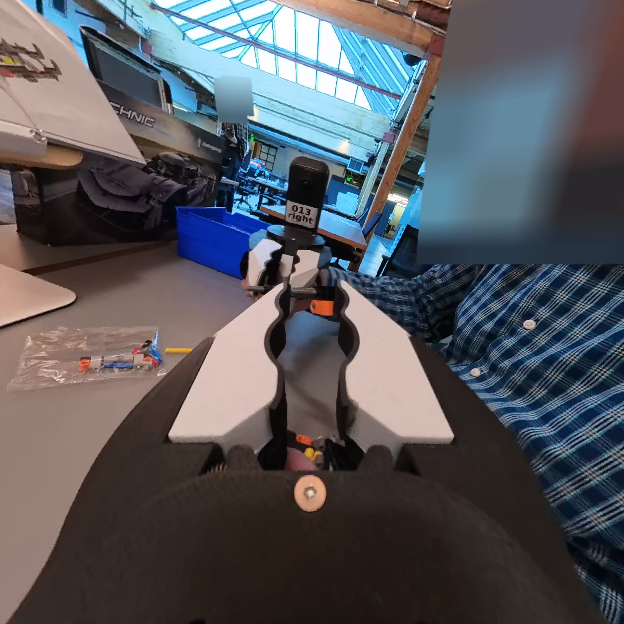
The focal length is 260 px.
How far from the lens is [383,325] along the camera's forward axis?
0.326ft

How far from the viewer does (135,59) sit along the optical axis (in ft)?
2.168

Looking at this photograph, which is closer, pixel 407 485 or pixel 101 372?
pixel 407 485

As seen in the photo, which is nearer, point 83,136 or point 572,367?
point 572,367

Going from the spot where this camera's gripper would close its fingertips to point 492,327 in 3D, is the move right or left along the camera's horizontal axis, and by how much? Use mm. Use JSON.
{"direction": "right", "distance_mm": 234}

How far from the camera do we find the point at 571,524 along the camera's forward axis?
20.9cm

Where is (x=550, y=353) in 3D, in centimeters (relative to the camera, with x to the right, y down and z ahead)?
(24.0, 4.2, 26.3)

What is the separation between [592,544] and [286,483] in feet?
1.020

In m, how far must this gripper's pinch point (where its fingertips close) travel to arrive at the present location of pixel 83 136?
0.387

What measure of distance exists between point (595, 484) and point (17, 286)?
608 mm

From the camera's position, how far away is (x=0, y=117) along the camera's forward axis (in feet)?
0.794

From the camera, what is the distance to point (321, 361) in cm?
39.2

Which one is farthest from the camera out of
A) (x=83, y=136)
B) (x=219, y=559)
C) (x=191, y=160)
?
(x=191, y=160)

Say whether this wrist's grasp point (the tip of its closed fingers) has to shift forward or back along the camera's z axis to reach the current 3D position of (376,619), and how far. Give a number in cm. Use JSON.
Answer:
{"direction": "back", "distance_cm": 11.5}

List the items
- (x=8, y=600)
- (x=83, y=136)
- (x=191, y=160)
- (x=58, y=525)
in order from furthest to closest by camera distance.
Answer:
(x=191, y=160)
(x=83, y=136)
(x=58, y=525)
(x=8, y=600)

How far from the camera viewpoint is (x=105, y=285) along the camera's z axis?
384 millimetres

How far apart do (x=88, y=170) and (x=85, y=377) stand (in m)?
0.389

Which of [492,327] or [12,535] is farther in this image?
[492,327]

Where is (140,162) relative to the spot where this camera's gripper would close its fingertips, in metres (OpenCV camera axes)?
(-0.264, -0.215, 0.251)

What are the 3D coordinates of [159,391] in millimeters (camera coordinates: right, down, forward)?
(-43, 23, 74)

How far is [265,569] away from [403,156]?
4.405 m

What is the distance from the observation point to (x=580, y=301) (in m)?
0.263

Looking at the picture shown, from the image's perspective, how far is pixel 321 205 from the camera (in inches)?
12.49

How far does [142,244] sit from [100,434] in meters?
0.482

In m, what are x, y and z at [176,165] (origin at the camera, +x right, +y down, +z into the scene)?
(-0.297, -0.319, 0.572)

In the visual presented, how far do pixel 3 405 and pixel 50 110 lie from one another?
0.321 m

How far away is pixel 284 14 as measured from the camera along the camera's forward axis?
4.936 metres
